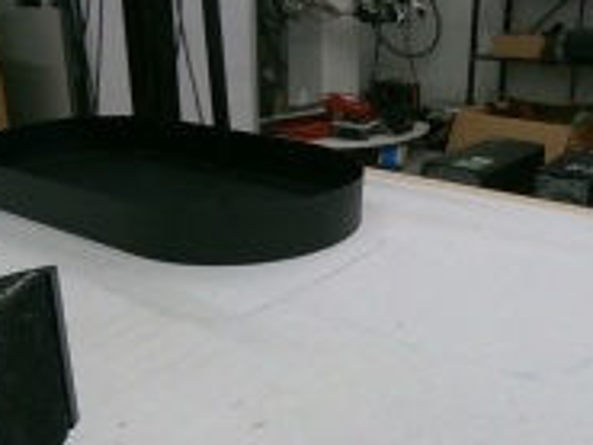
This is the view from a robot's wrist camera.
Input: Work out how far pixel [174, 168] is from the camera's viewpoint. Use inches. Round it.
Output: I'd estimate 21 inches.
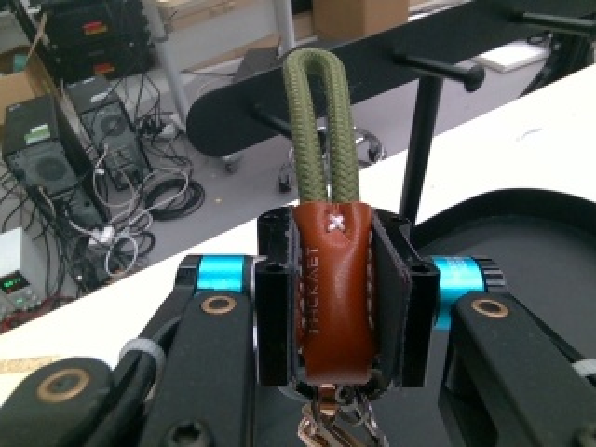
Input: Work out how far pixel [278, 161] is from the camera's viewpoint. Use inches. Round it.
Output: I'd estimate 64 inches.
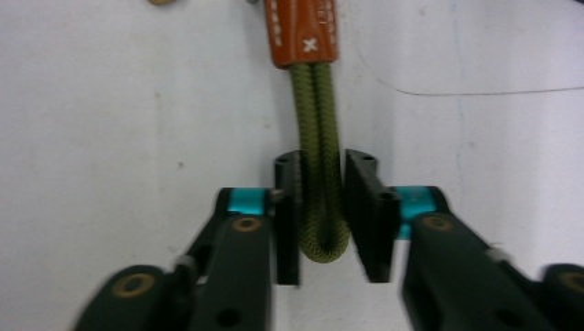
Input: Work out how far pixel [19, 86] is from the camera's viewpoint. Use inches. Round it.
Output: I'd estimate 4 inches.
